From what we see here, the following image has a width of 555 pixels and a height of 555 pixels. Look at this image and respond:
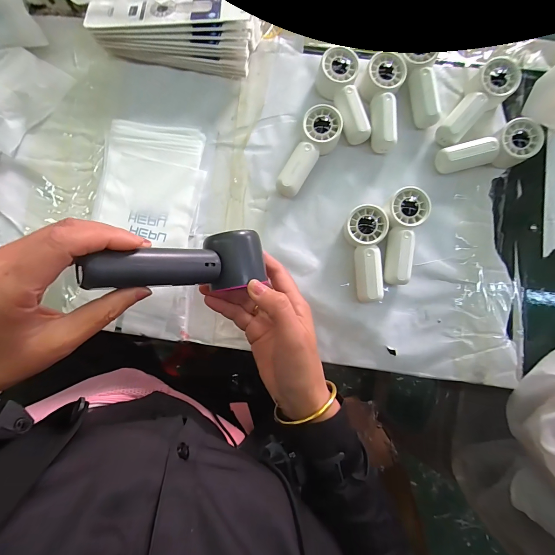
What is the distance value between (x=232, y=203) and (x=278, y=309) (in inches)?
7.29

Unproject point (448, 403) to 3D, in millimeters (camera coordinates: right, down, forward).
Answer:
(364, 268, 640)

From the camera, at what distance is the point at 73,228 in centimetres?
18.9

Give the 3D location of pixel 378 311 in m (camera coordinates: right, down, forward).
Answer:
(0.123, 0.041, 0.367)

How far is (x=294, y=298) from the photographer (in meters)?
0.29

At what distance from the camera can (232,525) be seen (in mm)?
185

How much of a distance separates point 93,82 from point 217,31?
18.3 cm

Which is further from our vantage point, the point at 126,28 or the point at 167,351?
the point at 167,351

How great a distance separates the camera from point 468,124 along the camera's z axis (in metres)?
0.36

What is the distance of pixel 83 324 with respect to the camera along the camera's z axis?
0.21 meters

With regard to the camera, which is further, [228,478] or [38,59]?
[38,59]

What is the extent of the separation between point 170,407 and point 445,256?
0.37 m

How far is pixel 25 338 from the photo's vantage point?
190 millimetres

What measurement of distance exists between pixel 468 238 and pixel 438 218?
0.04 meters

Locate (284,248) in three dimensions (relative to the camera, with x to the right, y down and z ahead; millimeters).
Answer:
(9, -36, 369)

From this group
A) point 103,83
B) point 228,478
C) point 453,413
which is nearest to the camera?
point 228,478

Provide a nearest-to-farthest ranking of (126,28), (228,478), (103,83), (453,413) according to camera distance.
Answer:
1. (228,478)
2. (126,28)
3. (103,83)
4. (453,413)

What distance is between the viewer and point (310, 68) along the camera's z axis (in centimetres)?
39.2

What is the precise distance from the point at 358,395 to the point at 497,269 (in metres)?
0.79

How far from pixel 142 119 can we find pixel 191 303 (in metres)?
0.25

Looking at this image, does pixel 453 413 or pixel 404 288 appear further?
pixel 453 413

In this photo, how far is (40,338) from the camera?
0.644 ft

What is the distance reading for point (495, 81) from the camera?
13.99 inches
